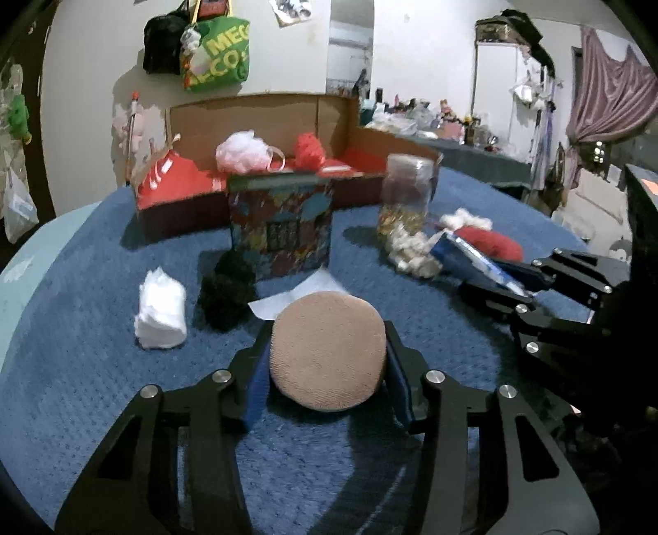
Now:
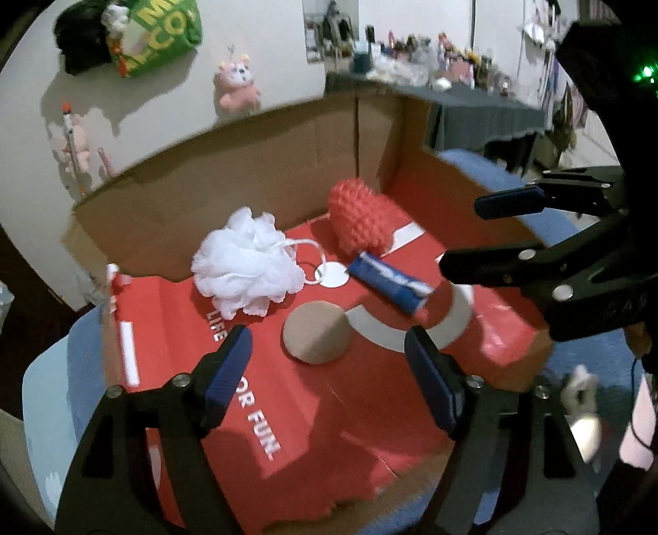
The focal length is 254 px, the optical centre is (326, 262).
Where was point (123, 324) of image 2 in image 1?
[169, 161]
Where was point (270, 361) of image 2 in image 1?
hidden
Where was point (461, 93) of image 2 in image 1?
[443, 142]
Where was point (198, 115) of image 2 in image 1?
hidden
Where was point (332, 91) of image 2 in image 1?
hidden
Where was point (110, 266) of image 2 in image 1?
[177, 135]
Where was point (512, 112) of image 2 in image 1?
[491, 161]
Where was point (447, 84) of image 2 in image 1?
[433, 136]
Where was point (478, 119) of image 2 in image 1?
[452, 160]
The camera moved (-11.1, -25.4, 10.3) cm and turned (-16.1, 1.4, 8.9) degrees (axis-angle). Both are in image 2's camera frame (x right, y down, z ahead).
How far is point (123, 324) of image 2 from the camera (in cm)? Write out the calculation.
Match in image 1: (169, 161)
Lens distortion: too large to triangulate
Depth ~ 16.2 cm
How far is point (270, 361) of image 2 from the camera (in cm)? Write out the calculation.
Match in image 1: hidden, so can't triangulate
Depth ~ 18.9 cm
